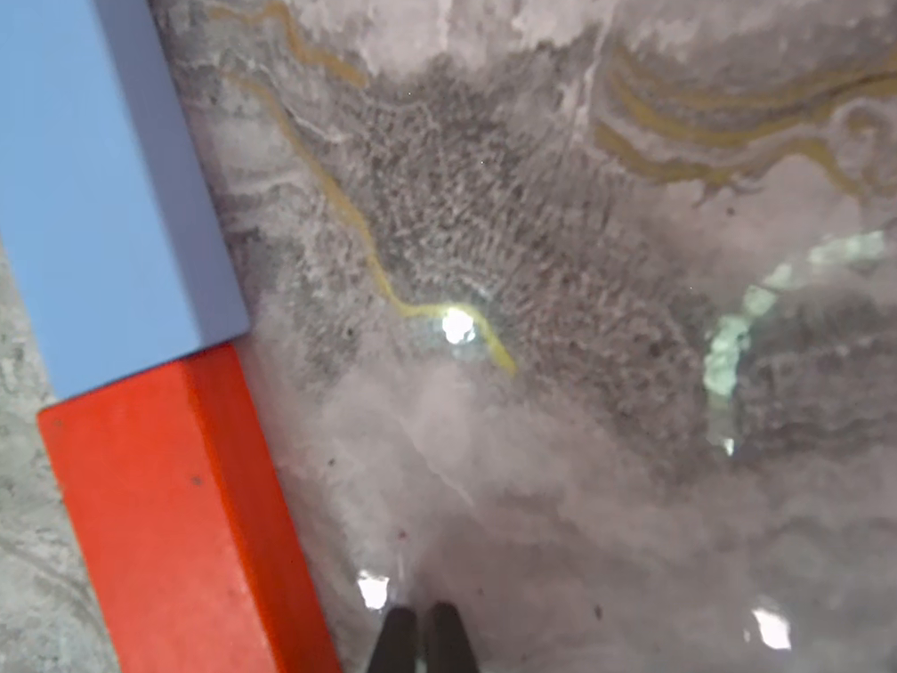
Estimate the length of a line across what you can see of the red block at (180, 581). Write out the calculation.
Actual size ~ 3.2 cm
Edge pixels: (101, 608), (299, 542)
Size in pixels = sqrt((299 - 101)**2 + (608 - 542)**2) = 209 px
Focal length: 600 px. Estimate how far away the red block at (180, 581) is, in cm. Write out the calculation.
Depth = focal length * actual size / size in pixels = 600 * 3.2 / 209 = 9.2 cm
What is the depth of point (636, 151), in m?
0.083
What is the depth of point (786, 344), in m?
0.081
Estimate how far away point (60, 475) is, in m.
0.094
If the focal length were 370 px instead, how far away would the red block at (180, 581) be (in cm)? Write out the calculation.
Depth = focal length * actual size / size in pixels = 370 * 3.2 / 209 = 5.7 cm
